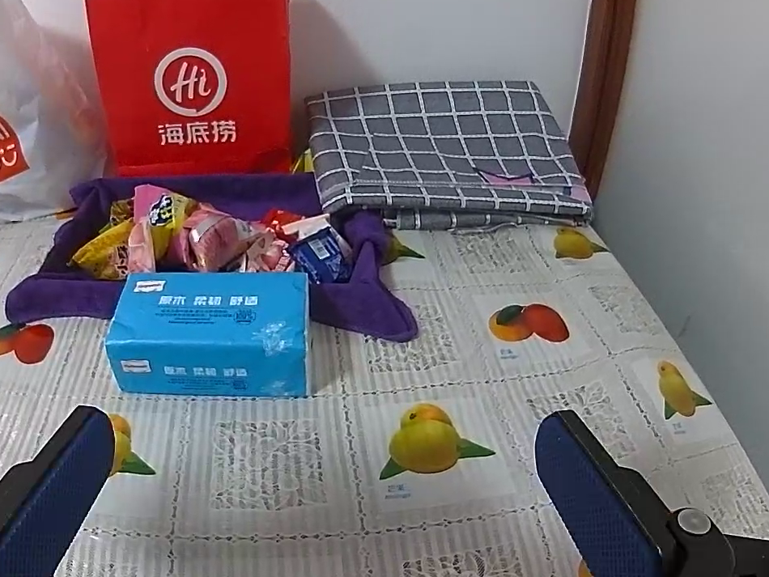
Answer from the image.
If someone accidentally deleted half the image and the blue tissue pack vanished, which half went, left or right? Left
To drag the blue tissue pack toward the middle of the image, which side of it do you hold, right or left? Right
Which would need the larger protective sleeve, the grey checked cloth seen at (426, 154) or the blue tissue pack? The grey checked cloth
Is it false that the grey checked cloth seen at (426, 154) is bigger than the blue tissue pack in real life? No
